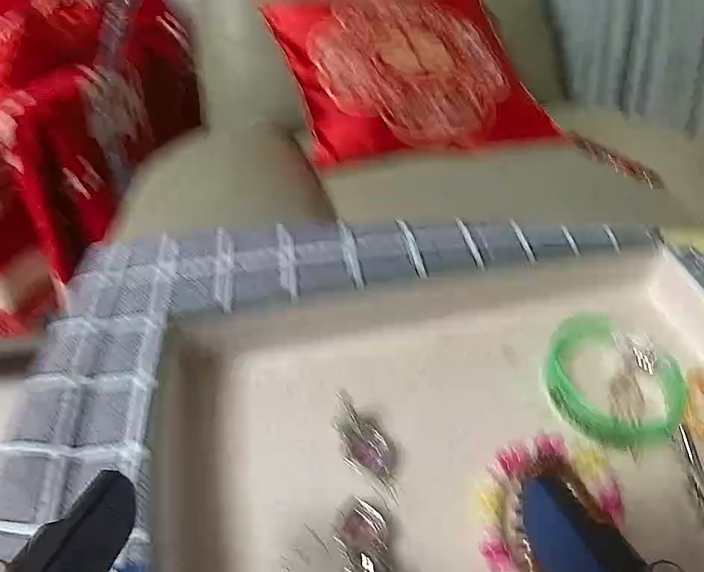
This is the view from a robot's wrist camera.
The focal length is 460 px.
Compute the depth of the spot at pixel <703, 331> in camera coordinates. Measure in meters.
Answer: Roughly 0.212 m
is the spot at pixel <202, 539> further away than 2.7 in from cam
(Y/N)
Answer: Y
